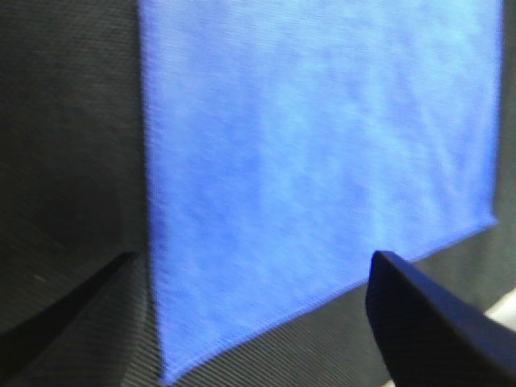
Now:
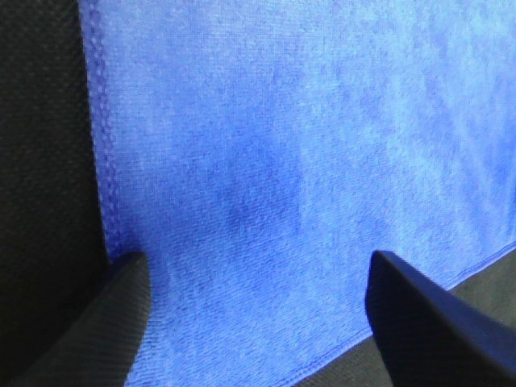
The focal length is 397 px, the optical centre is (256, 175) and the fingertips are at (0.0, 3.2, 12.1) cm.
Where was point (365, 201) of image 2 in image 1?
[349, 168]
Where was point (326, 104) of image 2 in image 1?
[318, 82]
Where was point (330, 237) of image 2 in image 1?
[320, 194]
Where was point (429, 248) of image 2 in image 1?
[401, 217]
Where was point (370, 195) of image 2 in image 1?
[353, 163]
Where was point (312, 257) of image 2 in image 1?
[306, 209]
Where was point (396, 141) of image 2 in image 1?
[373, 121]
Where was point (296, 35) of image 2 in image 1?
[293, 23]
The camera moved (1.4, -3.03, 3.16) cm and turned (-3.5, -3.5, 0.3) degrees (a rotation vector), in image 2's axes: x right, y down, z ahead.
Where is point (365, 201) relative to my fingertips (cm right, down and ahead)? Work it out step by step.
Same point in image 1: (349, 168)
Lens distortion: small
Corrected for the turn = (349, 168) rotated by (3.5, 3.5, -0.3) degrees = (375, 143)
Shift in y = 143 - 201 = -58 px
Pixels from centre = 143 - 175 = -32 px
Depth = (focal length · move down - pixels from centre · move ahead) / shift = (397 · (-3.03) - (-32) · 3.16) / (-58) = (-1202.91 - (-101.12)) / (-58) = -1101.79 / (-58) = 19.0 cm
Right of the camera = (x - centre x) · depth / focal length = (365 - 256) · 19.0 / 397 = 5.2 cm
Down from the camera = (y - centre y) · depth / focal length = (201 - 175) · 19.0 / 397 = 1.2 cm
From the fingertips = (right, down, depth) - fingertips = (5.2, 1.2, 19.0) - (0.0, 3.2, 12.1) = (5.2, -2.0, 6.9) cm
Is that point where the fingertips would close? no
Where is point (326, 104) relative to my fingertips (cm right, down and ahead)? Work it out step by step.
Same point in image 1: (318, 82)
Lens distortion: small
Corrected for the turn = (318, 82) rotated by (3.5, 3.5, -0.3) degrees = (344, 54)
Shift in y = 54 - 104 = -50 px
Pixels from centre = 54 - 175 = -121 px
Depth = (focal length · move down - pixels from centre · move ahead) / shift = (397 · (-3.03) - (-121) · 3.16) / (-50) = (-1202.91 - (-382.36)) / (-50) = -820.55 / (-50) = 16.4 cm
Right of the camera = (x - centre x) · depth / focal length = (326 - 256) · 16.4 / 397 = 2.9 cm
Down from the camera = (y - centre y) · depth / focal length = (104 - 175) · 16.4 / 397 = -2.9 cm
From the fingertips = (right, down, depth) - fingertips = (2.9, -2.9, 16.4) - (0.0, 3.2, 12.1) = (2.9, -6.1, 4.3) cm
Is that point where the fingertips would close? no
